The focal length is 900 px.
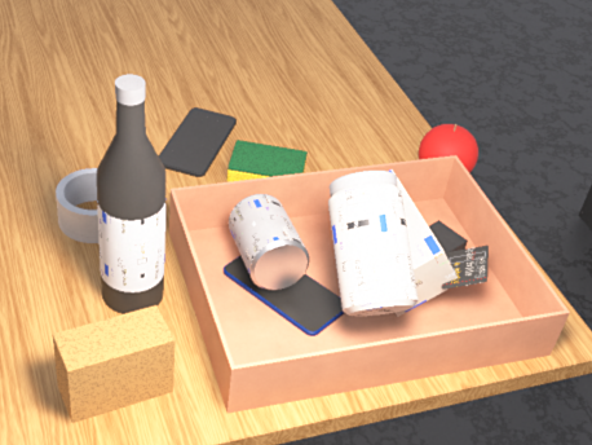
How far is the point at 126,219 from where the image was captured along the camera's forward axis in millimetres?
969

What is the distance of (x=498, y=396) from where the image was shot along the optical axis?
2.084 meters

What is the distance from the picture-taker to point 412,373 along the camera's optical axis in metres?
1.035

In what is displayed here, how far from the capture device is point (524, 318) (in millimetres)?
1034

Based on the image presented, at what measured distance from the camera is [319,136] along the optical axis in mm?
1388

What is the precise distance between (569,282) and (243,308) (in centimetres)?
152.3

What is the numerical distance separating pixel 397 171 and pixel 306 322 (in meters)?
0.276

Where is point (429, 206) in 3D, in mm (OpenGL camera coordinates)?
(187, 22, -1284)

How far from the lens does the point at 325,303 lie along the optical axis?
43.51 inches

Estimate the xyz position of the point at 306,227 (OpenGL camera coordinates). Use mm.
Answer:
(15, -6, -1221)

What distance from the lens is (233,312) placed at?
108.7 centimetres

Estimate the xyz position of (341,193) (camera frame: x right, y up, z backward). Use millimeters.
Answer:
(51, 32, -1014)

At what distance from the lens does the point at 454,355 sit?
103.6 centimetres

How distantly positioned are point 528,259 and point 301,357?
332 millimetres

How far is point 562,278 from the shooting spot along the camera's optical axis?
7.915 feet

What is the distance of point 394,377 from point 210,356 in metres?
0.211
